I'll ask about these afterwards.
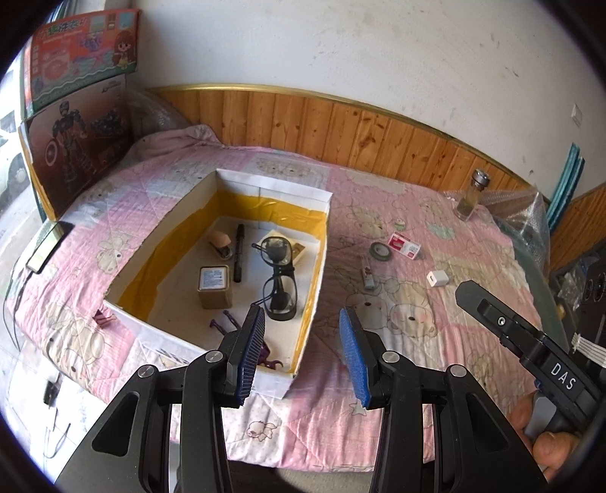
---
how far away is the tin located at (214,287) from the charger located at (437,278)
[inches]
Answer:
approximately 16.6 in
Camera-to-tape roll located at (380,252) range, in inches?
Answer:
approximately 18.7 in
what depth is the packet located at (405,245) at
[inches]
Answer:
approximately 18.6 in
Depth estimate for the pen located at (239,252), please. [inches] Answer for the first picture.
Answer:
approximately 16.1 in
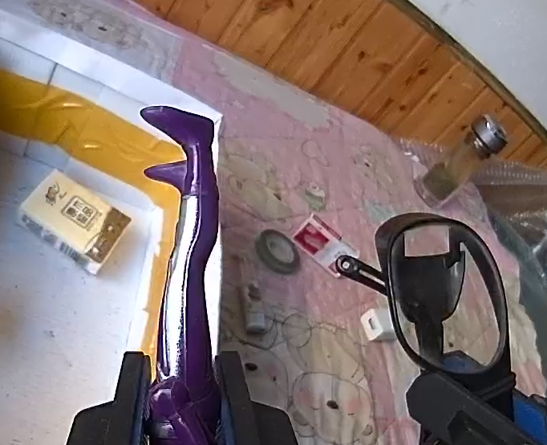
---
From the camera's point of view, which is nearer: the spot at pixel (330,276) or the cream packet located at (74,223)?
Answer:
the cream packet located at (74,223)
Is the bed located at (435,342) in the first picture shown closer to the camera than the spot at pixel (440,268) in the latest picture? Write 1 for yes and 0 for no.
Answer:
0
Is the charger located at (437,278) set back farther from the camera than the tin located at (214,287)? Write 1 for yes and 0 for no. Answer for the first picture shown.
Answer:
1
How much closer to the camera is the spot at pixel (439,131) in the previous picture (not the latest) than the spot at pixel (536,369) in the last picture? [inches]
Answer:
5.0 in
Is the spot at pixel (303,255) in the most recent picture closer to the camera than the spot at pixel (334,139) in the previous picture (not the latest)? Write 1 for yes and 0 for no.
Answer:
1
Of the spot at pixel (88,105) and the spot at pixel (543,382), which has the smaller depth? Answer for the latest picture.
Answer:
the spot at pixel (88,105)
